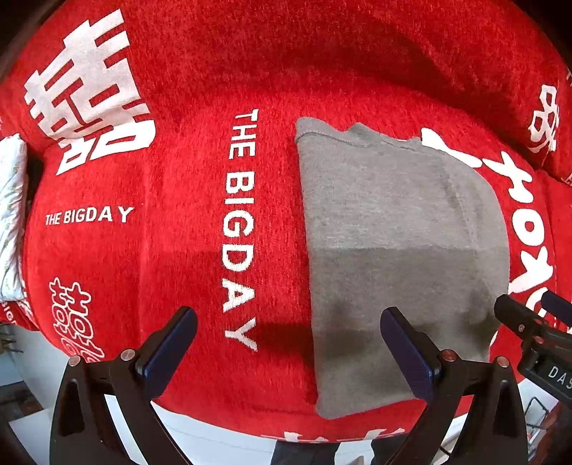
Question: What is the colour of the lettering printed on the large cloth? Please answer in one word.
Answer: White

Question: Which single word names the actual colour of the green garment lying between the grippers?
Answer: Grey

Question: For point 320,371 and point 267,263, which is farther from the camera?
Answer: point 267,263

Question: Which of these two is further from the camera: the small grey knit garment seen at 393,250, the red blanket seen at 178,250?
Answer: red blanket

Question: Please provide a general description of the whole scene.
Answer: A bright printed cloth in red and white covers most of the view, bearing English words and East Asian characters. A plain grey piece of fabric lies on top of it towards the right. Black robotic grippers with blue pads extend into the view from the lower edge and the right side.

Question: Is point 255,381 nearer the camera than point 193,206, or is it the reverse?
Answer: point 255,381

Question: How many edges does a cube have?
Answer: A cube has twelve edges.

Question: Point 289,231 — depth, in centimetres? Leave out the unit.
Answer: 22.4

